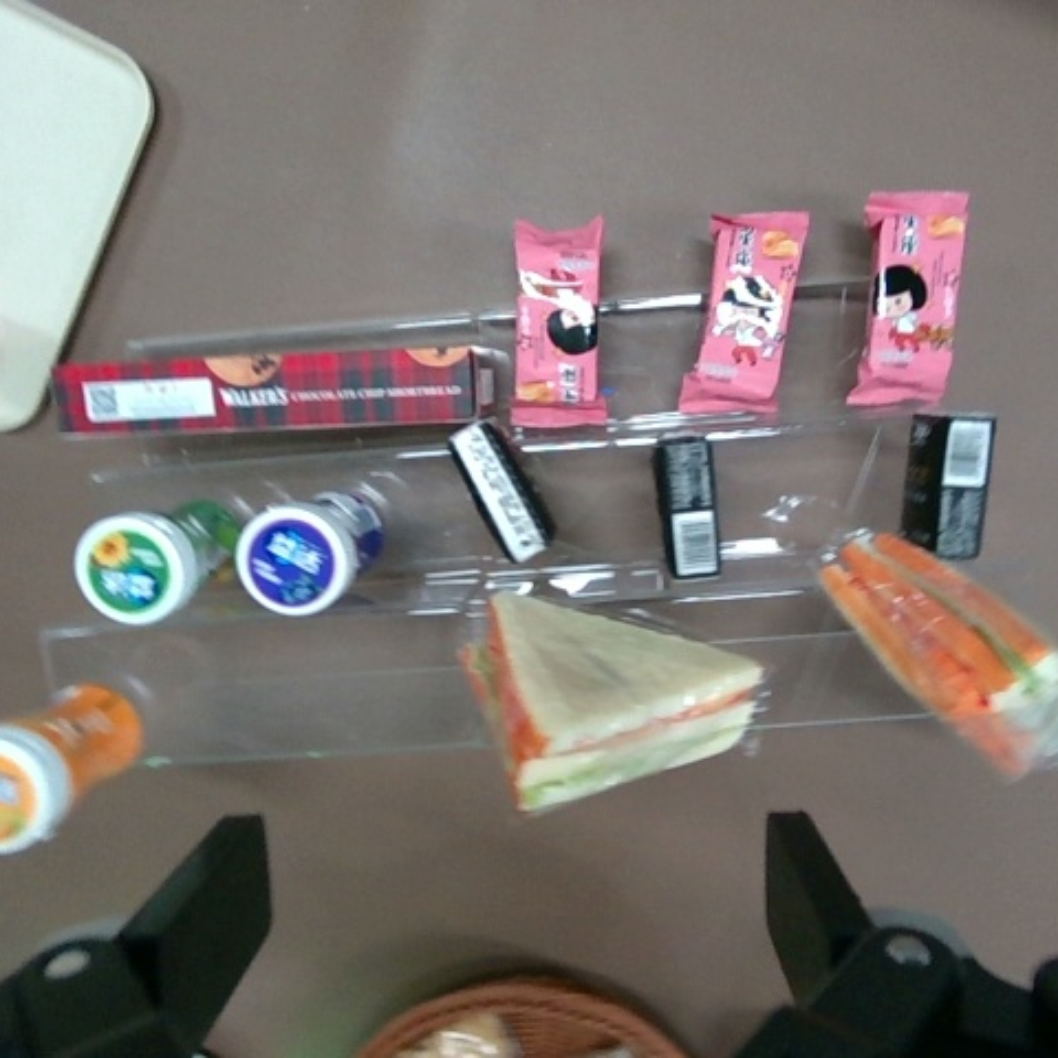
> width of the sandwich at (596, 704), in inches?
approximately 5.1 inches
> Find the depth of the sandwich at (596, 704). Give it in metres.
approximately 0.357 metres
